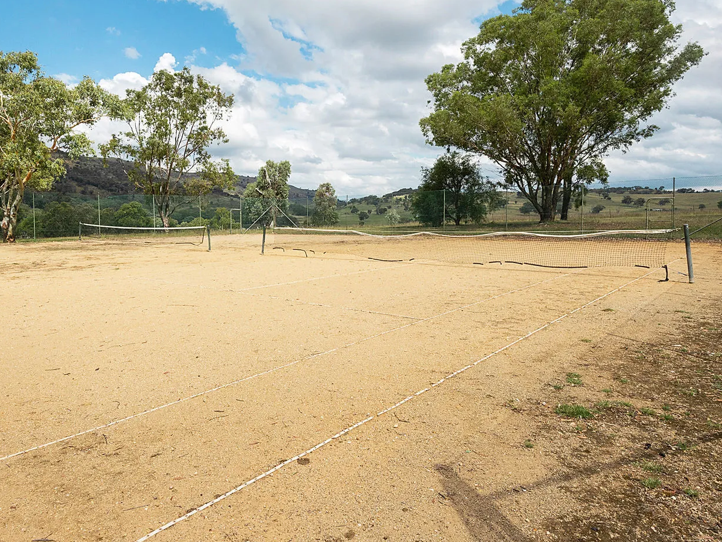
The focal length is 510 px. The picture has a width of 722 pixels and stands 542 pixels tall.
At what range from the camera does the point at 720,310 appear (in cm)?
771

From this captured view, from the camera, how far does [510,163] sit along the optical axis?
29673 millimetres

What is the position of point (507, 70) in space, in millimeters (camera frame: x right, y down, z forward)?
(7977, -11090, 28371)

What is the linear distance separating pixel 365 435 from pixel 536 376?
1980mm

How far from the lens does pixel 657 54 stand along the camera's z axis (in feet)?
89.2

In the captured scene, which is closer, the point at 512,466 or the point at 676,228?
the point at 512,466

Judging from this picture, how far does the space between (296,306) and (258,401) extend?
3.86 metres

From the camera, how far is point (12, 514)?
2.61 m

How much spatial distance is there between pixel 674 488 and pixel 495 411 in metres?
1.24

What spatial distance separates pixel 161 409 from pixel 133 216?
29829 mm

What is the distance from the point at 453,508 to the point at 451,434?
874 millimetres

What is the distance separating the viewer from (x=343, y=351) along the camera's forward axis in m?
5.53

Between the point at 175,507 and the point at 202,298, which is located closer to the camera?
the point at 175,507

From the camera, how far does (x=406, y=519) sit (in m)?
2.69

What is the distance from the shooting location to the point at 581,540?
101 inches

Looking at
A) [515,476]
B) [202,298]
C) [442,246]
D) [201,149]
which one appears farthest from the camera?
[201,149]

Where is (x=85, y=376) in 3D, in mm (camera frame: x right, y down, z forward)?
(-2596, 986, 4671)

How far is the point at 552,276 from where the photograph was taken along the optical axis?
1163 cm

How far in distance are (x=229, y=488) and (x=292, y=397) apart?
1.36 meters

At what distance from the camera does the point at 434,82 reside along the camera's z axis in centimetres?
3022

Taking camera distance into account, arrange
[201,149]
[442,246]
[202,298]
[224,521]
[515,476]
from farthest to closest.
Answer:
[201,149], [442,246], [202,298], [515,476], [224,521]

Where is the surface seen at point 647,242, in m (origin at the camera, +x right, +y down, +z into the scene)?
(11.26, -1.20, 21.33)
